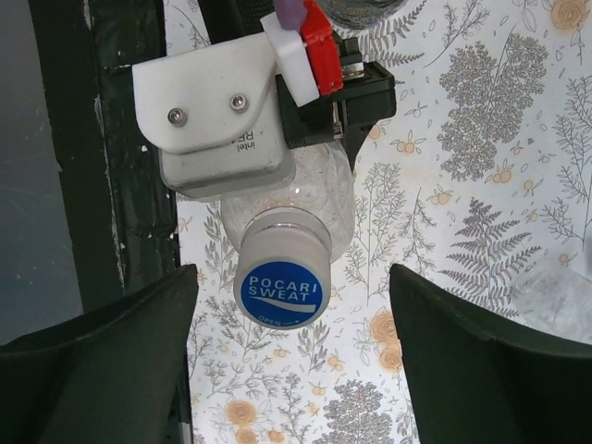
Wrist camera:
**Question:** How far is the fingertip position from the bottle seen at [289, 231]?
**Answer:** around 41 millimetres

